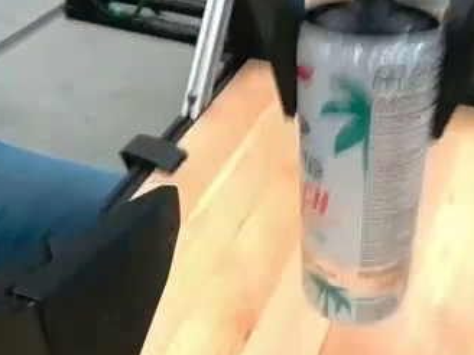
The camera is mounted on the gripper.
In the gripper's frame of reference, is the can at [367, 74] up or down from the jaws' axis, and how much (cm)? Reply in plain English.
I'd say 1.4 cm up.

How far in front of the end effector tip, along its axis, is the can (cm)? Reply in plain English.
The can is 6.3 cm ahead.

The can is on the left or the right of the end effector? Reply in plain English.
My answer: right.

